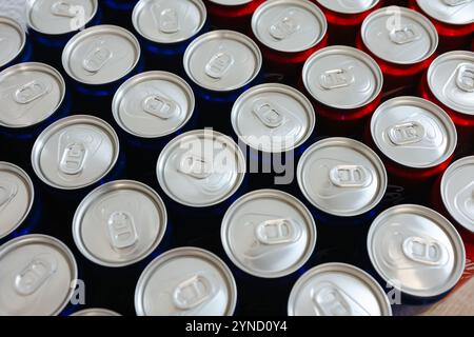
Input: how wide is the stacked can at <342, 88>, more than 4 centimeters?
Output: yes
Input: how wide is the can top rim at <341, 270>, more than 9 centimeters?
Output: no
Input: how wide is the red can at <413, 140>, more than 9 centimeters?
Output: no
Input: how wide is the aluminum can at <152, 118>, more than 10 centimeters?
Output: no
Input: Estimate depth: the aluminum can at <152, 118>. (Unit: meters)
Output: Its depth is about 0.426 meters.
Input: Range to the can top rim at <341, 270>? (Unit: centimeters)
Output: Depth: 38.2 centimeters.
